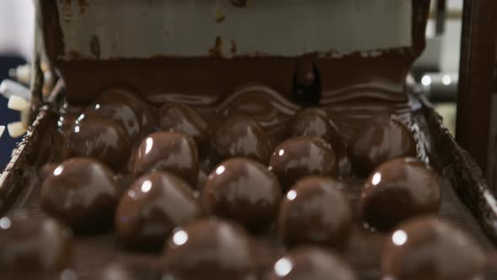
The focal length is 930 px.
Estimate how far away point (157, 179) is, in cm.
33.4
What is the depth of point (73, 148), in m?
0.402
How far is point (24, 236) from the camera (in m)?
0.307
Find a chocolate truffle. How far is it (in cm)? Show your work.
Location: (154, 209)
Opposite edges: (117, 235), (189, 185)
Span in pixels = sqrt((189 - 117)**2 + (235 - 185)**2) = 88 px
Actual span ~ 3.1 cm
Depth = focal length * actual span / span in pixels = 930 * 3.1 / 88 = 32.8 cm
